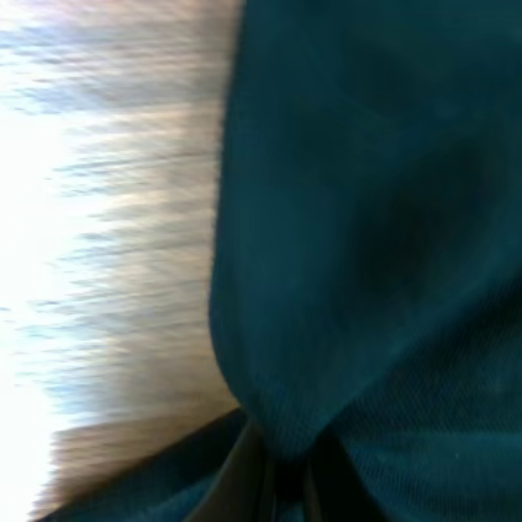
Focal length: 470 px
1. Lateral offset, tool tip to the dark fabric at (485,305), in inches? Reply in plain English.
Roughly 1.8 in right.
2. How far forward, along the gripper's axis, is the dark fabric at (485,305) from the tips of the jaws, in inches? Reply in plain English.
Around 1.0 in forward.
